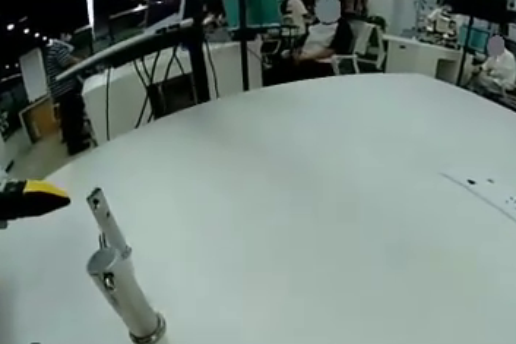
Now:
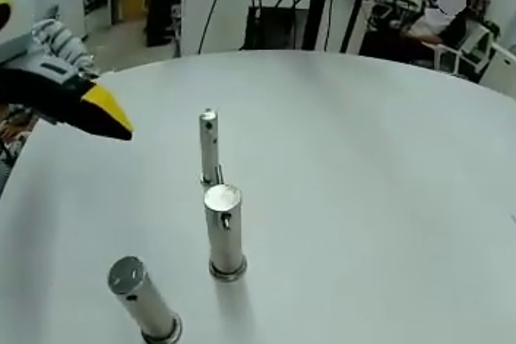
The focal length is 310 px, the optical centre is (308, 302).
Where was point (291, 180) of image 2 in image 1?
[199, 225]
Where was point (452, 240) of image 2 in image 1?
[384, 220]
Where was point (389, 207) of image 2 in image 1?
[305, 213]
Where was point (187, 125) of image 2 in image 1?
hidden
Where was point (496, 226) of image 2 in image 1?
[430, 189]
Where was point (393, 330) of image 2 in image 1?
[340, 335]
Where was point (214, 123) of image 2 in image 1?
[100, 198]
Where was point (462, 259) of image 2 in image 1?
[401, 234]
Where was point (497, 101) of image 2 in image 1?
[402, 81]
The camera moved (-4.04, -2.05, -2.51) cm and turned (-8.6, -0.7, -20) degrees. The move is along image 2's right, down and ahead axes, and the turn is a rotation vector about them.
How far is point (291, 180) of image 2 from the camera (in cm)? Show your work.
Same point in image 1: (199, 225)
Lens distortion: too large to triangulate
Estimated depth ≈ 25.4 cm
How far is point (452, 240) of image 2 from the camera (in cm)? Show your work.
Same point in image 1: (384, 220)
Lens distortion: too large to triangulate
Estimated depth ≈ 25.8 cm
